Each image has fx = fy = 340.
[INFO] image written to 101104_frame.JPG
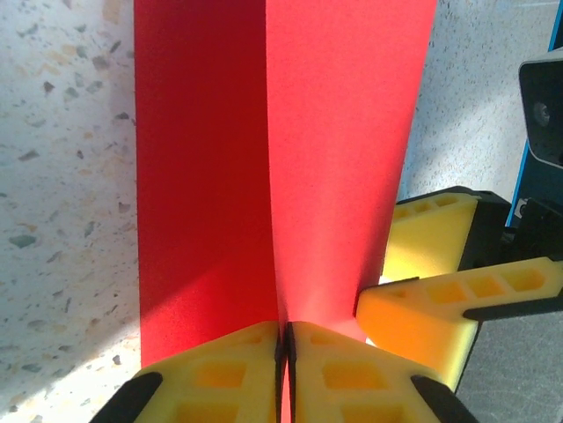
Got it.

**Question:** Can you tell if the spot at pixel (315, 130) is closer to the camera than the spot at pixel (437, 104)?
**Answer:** Yes.

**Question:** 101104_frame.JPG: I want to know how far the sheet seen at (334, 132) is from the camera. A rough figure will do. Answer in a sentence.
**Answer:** The camera sees the sheet seen at (334, 132) at a depth of 85 millimetres.

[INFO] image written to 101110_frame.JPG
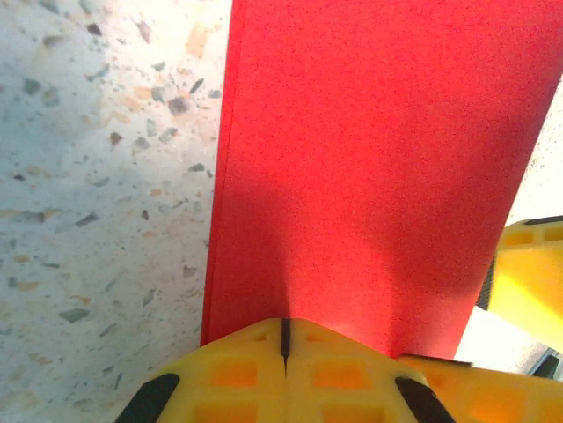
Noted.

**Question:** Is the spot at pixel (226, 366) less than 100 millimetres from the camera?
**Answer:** Yes.

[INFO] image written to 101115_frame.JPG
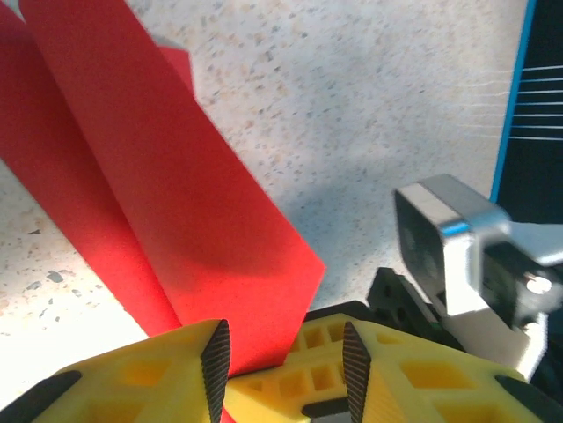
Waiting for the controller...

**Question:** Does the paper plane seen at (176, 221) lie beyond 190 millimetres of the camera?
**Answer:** No.

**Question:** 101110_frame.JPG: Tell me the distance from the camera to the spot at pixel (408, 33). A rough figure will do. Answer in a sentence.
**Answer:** The distance from the camera to the spot at pixel (408, 33) is 81 millimetres.

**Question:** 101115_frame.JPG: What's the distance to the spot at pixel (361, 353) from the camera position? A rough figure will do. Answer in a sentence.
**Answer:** The camera sees the spot at pixel (361, 353) at a depth of 76 millimetres.

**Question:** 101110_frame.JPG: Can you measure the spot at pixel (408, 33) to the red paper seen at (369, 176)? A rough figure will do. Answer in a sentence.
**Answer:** In the real scene, the spot at pixel (408, 33) and the red paper seen at (369, 176) are separated by 35 millimetres, point to point.

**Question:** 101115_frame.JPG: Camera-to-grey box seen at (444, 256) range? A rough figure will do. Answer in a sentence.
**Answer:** Along the camera's viewing axis, the grey box seen at (444, 256) is 112 millimetres out.

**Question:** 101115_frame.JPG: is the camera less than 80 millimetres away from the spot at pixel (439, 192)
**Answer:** No.

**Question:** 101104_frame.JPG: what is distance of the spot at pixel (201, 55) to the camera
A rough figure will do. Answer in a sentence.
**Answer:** The distance between the lens and the spot at pixel (201, 55) is 71 millimetres.

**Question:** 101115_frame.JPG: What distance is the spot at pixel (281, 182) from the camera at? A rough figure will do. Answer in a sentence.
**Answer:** The picture puts the spot at pixel (281, 182) at a depth of 179 millimetres.

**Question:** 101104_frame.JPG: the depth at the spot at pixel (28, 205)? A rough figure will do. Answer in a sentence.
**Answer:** Measured from the camera, the spot at pixel (28, 205) is 70 millimetres away.

